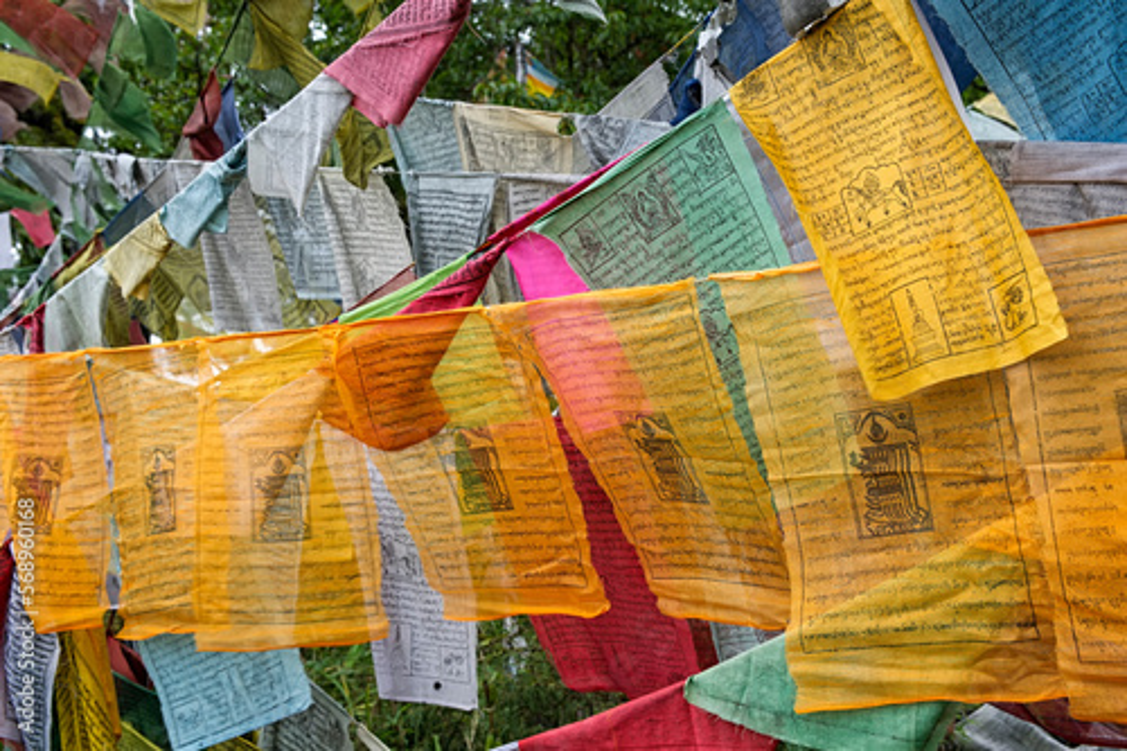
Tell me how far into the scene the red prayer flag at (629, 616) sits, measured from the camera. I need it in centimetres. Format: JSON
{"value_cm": 131.2}
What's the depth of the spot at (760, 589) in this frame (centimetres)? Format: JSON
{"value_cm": 104.6}
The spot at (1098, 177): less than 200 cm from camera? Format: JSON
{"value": true}
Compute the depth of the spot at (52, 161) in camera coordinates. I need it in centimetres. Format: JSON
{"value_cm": 196.1}
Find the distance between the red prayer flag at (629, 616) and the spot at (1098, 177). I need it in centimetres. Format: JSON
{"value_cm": 53.5}
